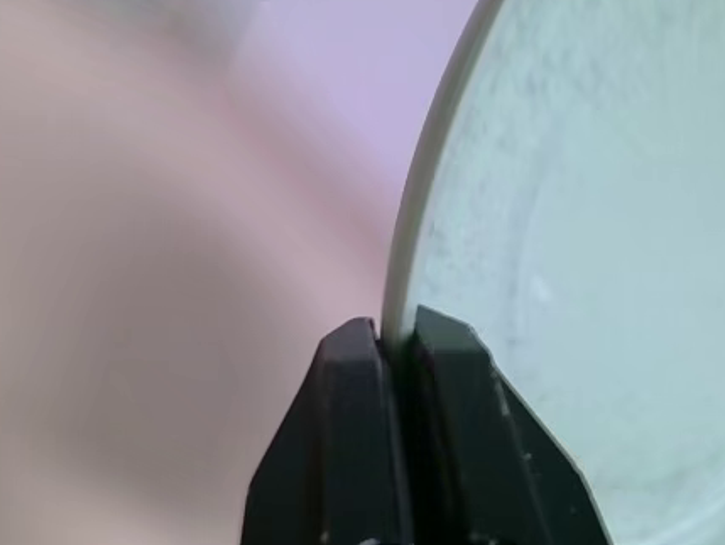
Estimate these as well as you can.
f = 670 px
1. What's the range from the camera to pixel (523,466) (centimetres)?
6.6 cm
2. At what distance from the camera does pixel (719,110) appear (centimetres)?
13.3 cm
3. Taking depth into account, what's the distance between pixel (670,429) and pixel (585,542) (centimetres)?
10.2 cm
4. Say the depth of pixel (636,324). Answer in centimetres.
13.4 cm
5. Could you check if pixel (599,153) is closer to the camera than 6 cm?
no
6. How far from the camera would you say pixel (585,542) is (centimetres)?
6.4 cm
